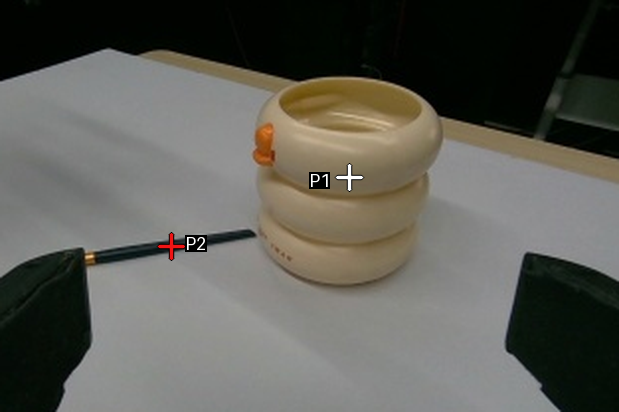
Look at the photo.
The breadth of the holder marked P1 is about 94 millimeters.
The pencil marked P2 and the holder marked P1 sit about 137 millimeters from each other.
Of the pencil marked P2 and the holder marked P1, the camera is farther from the pencil.
